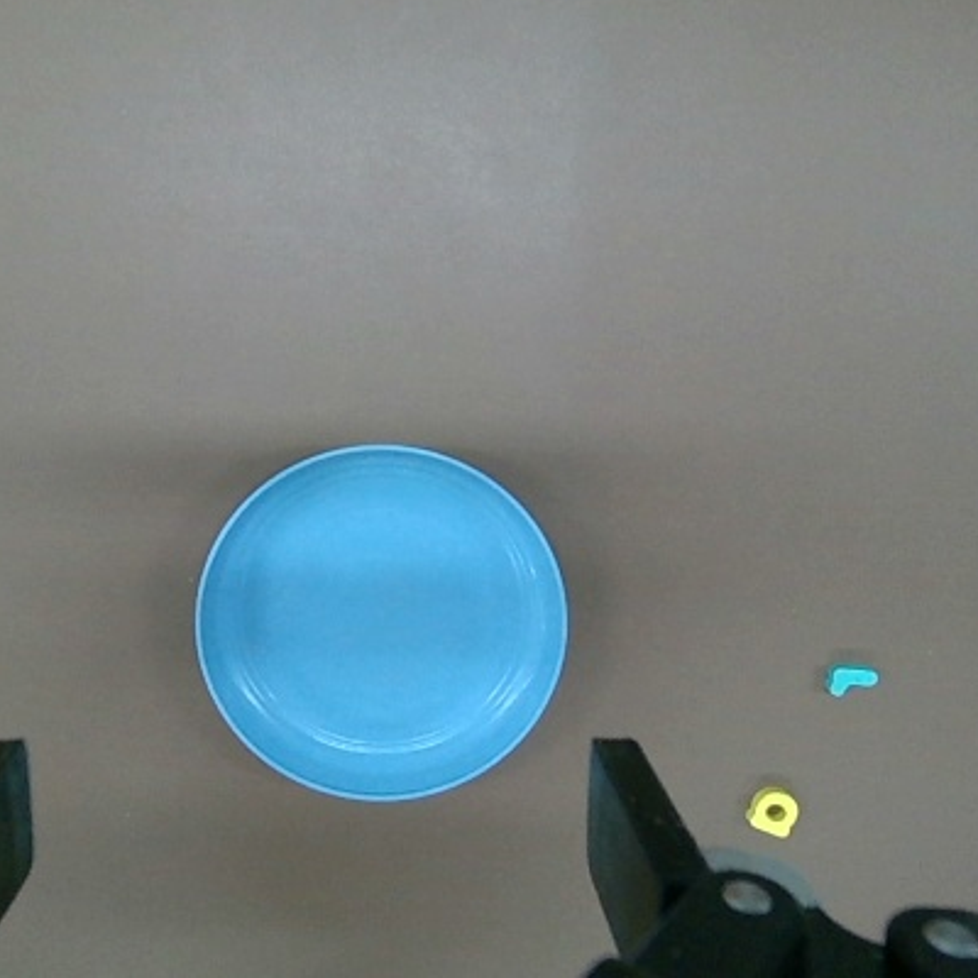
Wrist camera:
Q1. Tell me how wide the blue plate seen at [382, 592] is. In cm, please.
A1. 19.7 centimeters

